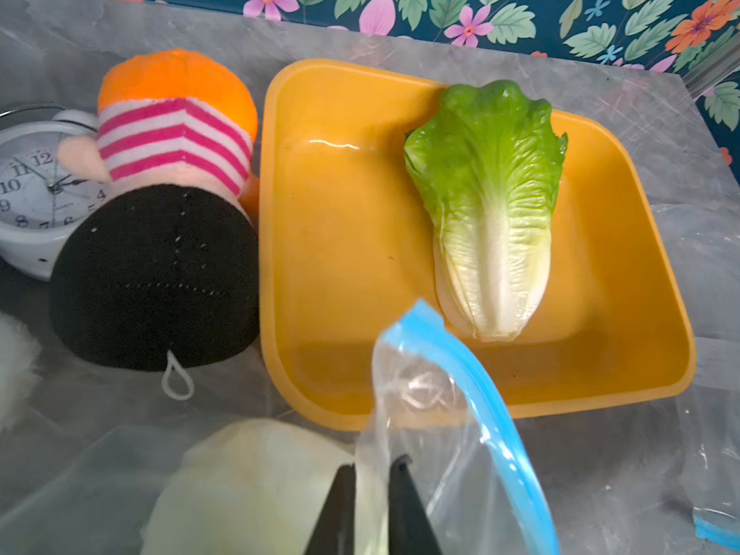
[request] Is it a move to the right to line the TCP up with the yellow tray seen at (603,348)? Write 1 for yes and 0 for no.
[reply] 1
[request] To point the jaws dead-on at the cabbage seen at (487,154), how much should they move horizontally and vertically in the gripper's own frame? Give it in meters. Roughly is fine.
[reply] 0.08 right, 0.04 up
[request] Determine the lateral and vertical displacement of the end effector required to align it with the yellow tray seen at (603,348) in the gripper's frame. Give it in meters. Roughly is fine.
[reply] 0.22 right, 0.13 down
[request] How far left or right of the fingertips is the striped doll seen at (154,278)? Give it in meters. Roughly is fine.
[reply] 0.11 left
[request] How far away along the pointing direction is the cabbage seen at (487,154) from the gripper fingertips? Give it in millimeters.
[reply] 217
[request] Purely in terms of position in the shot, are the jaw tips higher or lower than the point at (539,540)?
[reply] higher
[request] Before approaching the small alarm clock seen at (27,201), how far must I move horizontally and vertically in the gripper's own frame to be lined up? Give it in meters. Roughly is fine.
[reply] 0.20 left, 0.03 up
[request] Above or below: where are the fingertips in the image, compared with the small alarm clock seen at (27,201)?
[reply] below
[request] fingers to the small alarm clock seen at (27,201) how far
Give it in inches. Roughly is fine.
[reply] 10
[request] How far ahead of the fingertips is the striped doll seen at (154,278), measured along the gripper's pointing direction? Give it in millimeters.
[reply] 93
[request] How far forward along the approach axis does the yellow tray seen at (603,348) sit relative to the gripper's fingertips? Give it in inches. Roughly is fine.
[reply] 9
